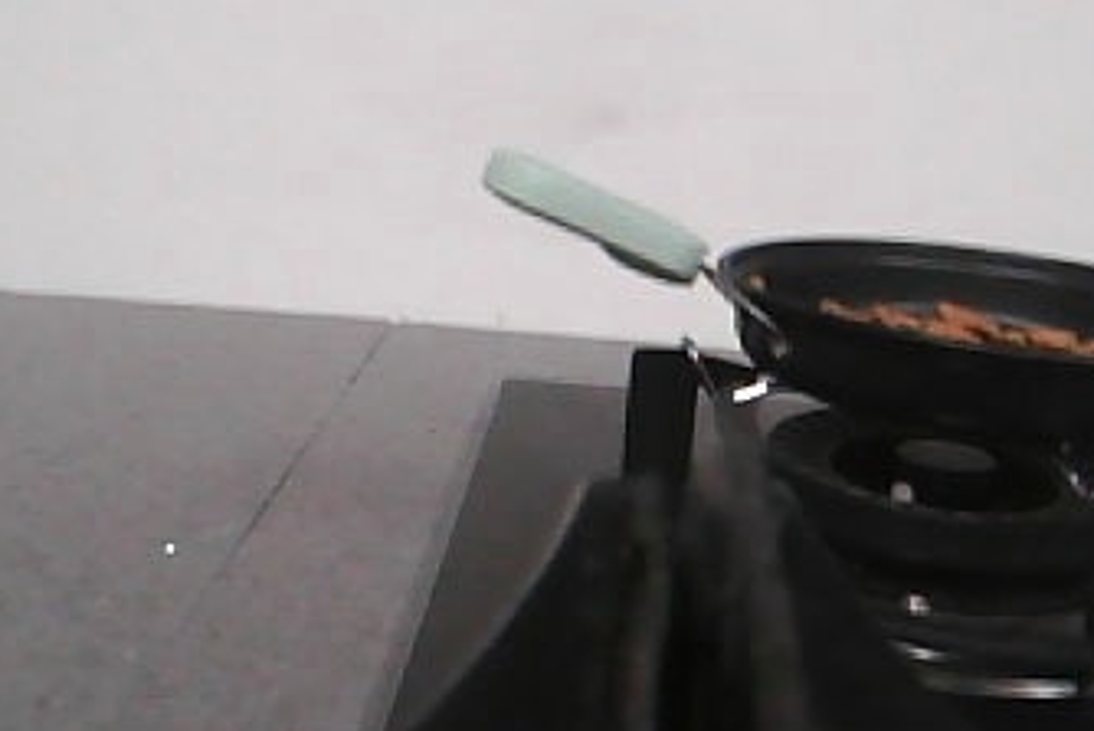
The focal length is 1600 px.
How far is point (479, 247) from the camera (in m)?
0.750
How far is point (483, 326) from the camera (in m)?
0.755
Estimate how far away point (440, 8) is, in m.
0.726
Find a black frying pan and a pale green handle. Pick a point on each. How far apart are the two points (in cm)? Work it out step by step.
Black frying pan: at (1020, 391), depth ≈ 40.0 cm
Pale green handle: at (643, 237), depth ≈ 41.8 cm
Offset across the image ≈ 10.2 cm
Depth offset = 41.8 − 40.0 = 1.8 cm
Total distance = √(offset across the image² + depth offset²) = √(10.2² + 1.8²) = 10.4 cm
